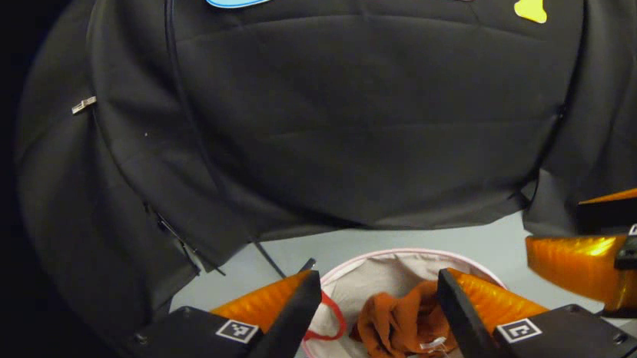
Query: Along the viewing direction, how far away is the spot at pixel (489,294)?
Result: Around 99 millimetres.
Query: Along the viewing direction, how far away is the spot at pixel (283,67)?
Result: Around 536 millimetres.
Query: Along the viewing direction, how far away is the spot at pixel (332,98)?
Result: Around 583 millimetres.
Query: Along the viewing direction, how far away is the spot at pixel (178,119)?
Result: Around 675 millimetres.
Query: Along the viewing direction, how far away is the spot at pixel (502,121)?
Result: Around 577 millimetres.
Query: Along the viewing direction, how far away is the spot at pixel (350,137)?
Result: Around 655 millimetres.
